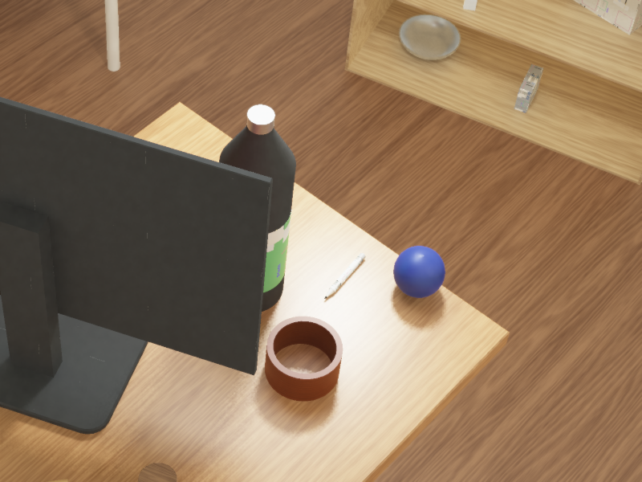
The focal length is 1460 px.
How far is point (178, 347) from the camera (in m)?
1.644
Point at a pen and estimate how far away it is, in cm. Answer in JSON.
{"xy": [346, 274], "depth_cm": 186.2}
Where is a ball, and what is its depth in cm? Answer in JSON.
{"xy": [419, 271], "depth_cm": 181.0}
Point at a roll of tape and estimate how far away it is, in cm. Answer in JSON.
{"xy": [305, 335], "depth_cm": 178.5}
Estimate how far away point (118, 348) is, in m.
1.761
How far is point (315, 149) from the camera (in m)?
3.245
